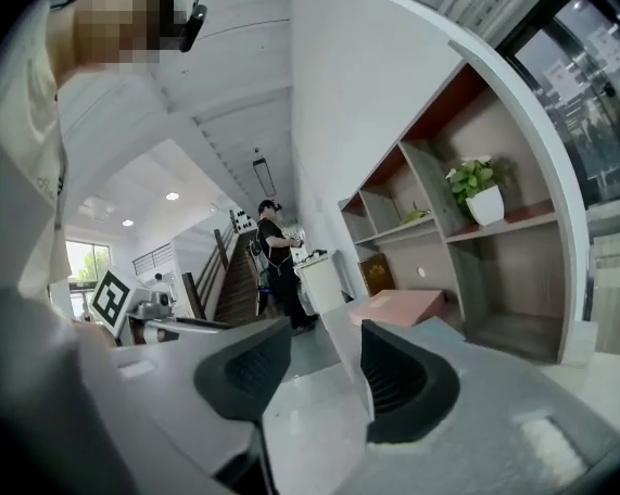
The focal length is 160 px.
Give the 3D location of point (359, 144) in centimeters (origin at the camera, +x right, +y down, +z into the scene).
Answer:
(24.7, -52.2, 72.2)

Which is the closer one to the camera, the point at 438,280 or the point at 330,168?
the point at 438,280

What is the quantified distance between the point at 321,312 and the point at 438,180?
1.49 metres

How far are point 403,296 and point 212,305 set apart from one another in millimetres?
3991

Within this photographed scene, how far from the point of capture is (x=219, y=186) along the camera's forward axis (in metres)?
2.46

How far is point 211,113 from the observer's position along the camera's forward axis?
132.7 centimetres

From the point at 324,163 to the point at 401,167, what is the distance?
3.071 ft

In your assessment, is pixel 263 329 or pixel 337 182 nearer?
pixel 263 329

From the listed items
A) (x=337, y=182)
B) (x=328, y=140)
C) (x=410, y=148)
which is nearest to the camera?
(x=410, y=148)

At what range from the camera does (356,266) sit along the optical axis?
1470 mm

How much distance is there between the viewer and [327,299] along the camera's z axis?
61.83 inches

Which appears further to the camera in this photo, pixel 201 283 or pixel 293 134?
pixel 201 283

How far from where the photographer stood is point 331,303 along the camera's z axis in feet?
5.14

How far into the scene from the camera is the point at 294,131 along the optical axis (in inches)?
72.52

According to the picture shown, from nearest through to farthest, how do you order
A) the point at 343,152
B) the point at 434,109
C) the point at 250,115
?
the point at 434,109
the point at 343,152
the point at 250,115

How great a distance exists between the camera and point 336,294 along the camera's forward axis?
1583 mm

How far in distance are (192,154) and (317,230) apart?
2.06 m

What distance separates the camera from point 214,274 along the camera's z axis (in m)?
4.04

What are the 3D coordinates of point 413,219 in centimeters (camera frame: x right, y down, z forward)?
(31.4, -8.4, 44.1)

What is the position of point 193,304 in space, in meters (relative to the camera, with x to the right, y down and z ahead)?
(-2.243, 1.102, 2.765)

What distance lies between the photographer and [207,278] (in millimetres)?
3657

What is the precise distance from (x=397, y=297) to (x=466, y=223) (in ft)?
1.32

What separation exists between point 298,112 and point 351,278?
189.0cm
